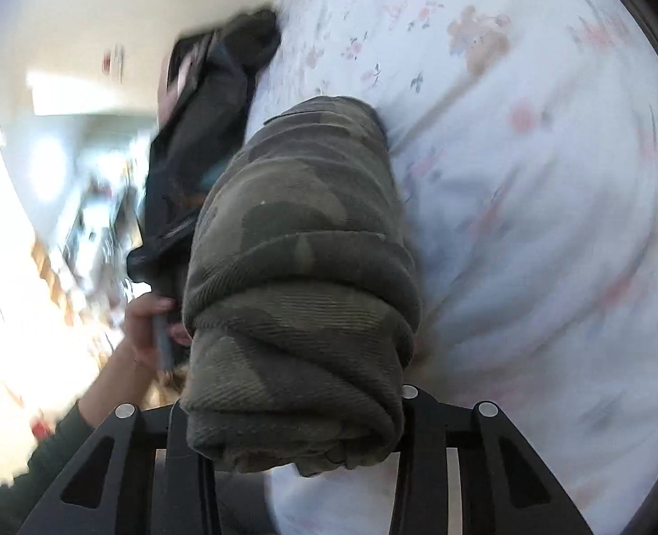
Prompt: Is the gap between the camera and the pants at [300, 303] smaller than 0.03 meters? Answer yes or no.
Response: no

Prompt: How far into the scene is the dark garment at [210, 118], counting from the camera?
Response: 0.530 meters

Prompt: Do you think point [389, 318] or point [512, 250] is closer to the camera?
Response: point [389, 318]

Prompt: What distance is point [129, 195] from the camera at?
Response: 2.508 meters

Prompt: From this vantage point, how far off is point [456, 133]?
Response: 0.151 meters

